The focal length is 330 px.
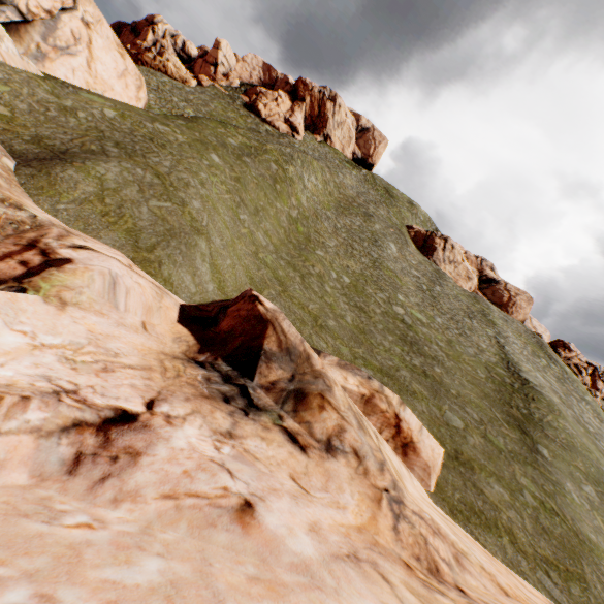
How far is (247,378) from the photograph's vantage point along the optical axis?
9866 mm

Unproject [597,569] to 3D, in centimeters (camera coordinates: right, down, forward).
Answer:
(1187, 1071, 1320)

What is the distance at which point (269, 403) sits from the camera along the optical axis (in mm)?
9099

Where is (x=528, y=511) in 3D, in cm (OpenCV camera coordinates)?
(985, 909, 1432)

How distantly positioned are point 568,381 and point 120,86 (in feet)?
179

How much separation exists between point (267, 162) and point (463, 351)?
2614cm

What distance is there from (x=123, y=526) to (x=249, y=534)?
1.52 m

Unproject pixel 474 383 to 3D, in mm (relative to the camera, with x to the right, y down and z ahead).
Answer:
(12912, 6053, 24477)

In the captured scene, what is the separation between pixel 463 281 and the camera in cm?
5389

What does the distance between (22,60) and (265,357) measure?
2269 cm

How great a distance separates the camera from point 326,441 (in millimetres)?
8412

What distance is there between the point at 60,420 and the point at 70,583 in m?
3.44

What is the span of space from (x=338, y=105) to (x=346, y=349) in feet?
226

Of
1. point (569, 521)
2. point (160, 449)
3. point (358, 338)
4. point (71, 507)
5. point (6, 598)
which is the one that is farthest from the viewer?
point (358, 338)

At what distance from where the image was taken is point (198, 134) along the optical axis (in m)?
26.6

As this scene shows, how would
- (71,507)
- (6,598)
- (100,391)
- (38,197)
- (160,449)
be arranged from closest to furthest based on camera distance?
1. (6,598)
2. (71,507)
3. (160,449)
4. (100,391)
5. (38,197)

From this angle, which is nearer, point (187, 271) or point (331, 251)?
point (187, 271)

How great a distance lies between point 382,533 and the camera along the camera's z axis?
649 cm

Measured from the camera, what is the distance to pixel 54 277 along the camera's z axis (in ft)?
27.3

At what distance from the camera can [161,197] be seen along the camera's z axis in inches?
631

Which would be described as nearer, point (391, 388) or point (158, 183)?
point (158, 183)

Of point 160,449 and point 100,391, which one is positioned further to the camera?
point 100,391

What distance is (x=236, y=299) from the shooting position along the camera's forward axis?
12284 mm
